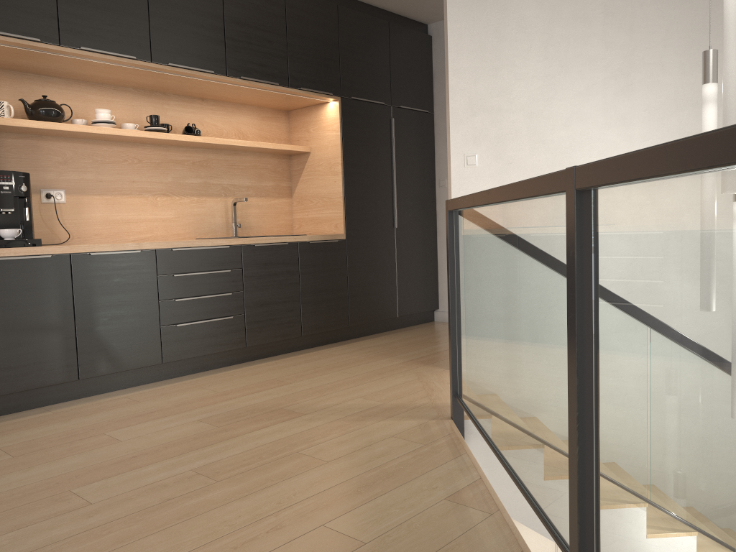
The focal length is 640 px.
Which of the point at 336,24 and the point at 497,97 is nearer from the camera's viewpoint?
the point at 497,97

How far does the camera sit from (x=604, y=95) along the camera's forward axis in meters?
3.81

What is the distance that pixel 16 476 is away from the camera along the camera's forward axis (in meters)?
2.41

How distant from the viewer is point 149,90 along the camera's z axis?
4346 millimetres

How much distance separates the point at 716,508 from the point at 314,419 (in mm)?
2259

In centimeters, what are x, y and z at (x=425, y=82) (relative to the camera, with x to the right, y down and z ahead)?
(52, -173, 568)

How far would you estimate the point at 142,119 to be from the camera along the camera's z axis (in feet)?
14.2

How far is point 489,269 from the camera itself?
7.19ft

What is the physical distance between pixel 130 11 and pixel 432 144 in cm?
290

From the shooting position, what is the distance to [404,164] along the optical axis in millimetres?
5486

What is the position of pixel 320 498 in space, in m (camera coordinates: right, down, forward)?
(-0.16, 0.74, 2.11)

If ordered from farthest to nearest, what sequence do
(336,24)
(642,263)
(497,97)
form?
1. (336,24)
2. (497,97)
3. (642,263)

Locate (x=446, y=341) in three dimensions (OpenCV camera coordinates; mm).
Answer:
(606, 501, 4906)

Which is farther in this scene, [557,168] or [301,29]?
[301,29]

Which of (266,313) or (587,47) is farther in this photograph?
(266,313)

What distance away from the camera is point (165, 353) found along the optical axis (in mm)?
3854

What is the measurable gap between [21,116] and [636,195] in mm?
3758

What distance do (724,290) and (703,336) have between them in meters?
0.09

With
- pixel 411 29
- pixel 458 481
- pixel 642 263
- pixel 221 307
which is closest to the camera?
pixel 642 263

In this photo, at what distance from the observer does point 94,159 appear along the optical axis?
4099mm

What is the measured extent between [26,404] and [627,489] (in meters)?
3.13

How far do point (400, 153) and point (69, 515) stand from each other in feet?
13.3

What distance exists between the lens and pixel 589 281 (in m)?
1.33
